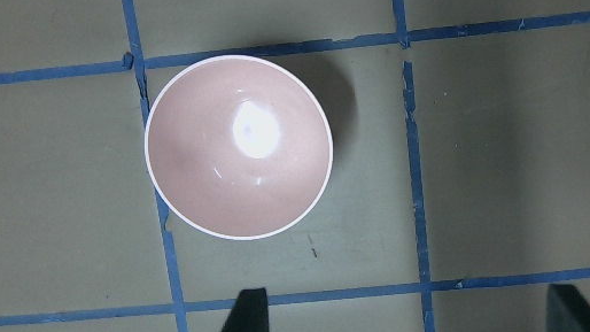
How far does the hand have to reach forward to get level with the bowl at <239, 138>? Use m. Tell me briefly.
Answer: Around 0.323 metres to go.
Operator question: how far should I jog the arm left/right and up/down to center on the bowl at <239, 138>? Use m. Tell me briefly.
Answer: 0.125 metres left and 0.004 metres up in the gripper frame.
